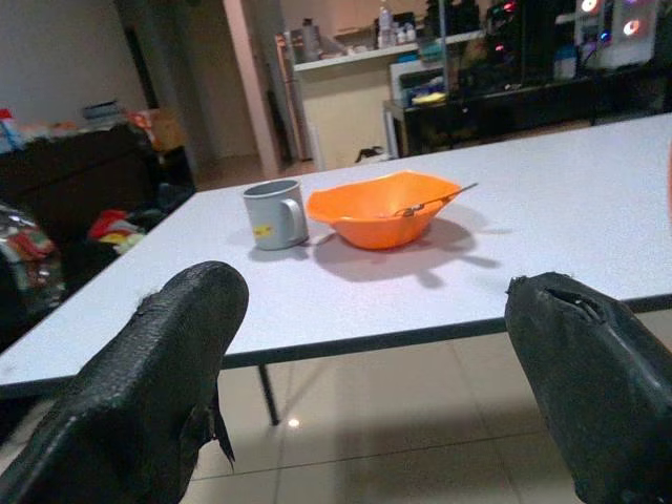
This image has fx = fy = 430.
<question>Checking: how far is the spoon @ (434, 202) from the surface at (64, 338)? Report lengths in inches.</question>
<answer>Straight line: 16.7 inches.</answer>
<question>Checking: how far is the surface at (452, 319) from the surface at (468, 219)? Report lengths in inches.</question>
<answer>Straight line: 8.6 inches.</answer>
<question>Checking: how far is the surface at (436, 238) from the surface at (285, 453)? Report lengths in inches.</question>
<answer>Straight line: 29.5 inches.</answer>
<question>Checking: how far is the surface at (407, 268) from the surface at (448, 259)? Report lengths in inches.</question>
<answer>Straight line: 1.8 inches.</answer>
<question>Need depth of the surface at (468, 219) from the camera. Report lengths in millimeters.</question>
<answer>Maybe 556 millimeters.</answer>
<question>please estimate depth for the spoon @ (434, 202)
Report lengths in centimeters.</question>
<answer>It's 48.9 centimeters away.</answer>
